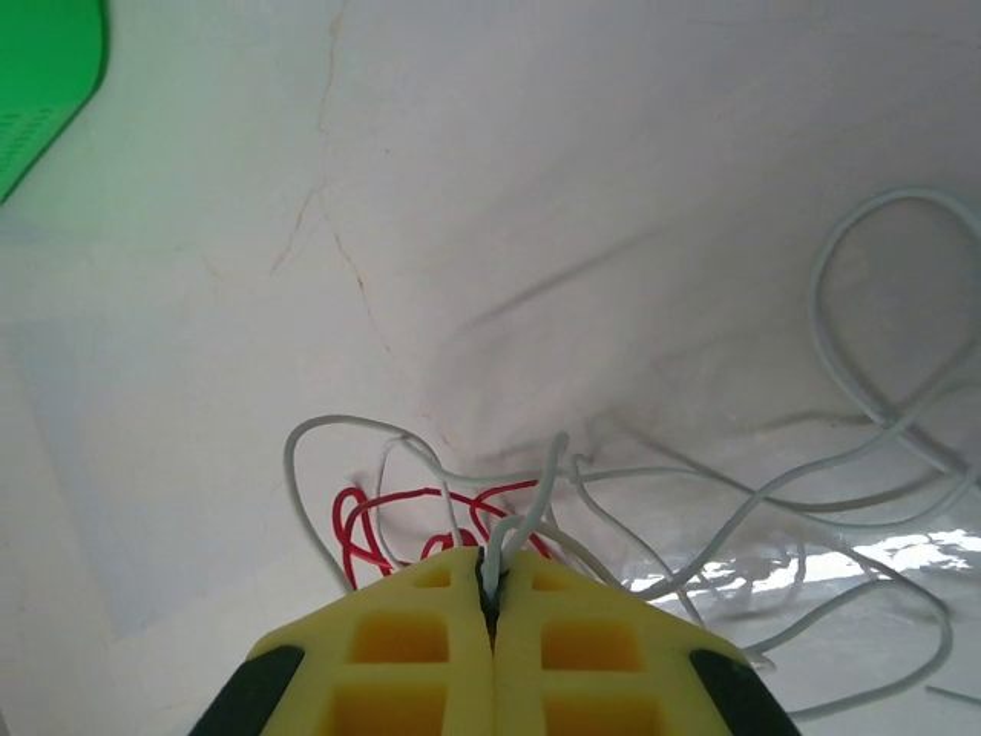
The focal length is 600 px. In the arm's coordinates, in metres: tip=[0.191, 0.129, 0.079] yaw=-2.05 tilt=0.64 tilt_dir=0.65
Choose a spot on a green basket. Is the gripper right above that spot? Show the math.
Green basket: pixel (52, 39)
Going straight down, the gripper lands at: (648, 459)
Error right in the picture ≈ -0.232 m
Error up in the picture ≈ 0.127 m
Picture right, in the arm's axes = (cos(yaw), sin(yaw)) = (cos(-2.05), sin(-2.05)) = (-0.461, -0.887)
Picture up, in the arm's axes = (-sin(yaw), cos(yaw)) = (0.887, -0.461)
Move = error right × picture right + error up × picture up = -0.232 × (-0.461, -0.887) + 0.127 × (0.887, -0.461) = (0.220, 0.147) m
Target = tip + move = (0.191, 0.129) + (0.220, 0.147) = (0.411, 0.276) m
Distance to move = √(0.220² + 0.147²) = 0.265 m
Lined up (within 0.02 m)? 0.265 ≥ 0.02, so no
